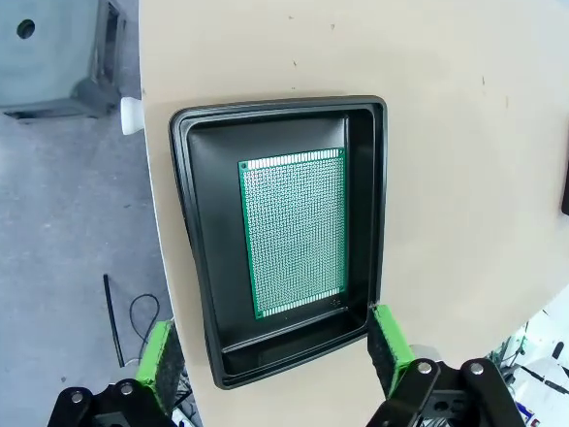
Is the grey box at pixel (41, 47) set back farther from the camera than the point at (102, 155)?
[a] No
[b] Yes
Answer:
a
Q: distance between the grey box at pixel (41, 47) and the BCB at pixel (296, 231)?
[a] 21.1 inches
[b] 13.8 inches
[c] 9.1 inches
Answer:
a
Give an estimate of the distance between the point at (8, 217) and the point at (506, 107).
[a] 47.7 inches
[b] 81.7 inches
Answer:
a
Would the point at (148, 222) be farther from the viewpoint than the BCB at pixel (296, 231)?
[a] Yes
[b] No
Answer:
a
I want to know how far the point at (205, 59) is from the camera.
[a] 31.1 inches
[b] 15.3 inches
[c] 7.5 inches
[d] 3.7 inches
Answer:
c
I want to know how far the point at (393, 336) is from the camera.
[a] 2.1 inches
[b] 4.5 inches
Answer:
b
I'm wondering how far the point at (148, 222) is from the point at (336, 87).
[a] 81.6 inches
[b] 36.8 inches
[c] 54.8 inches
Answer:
b
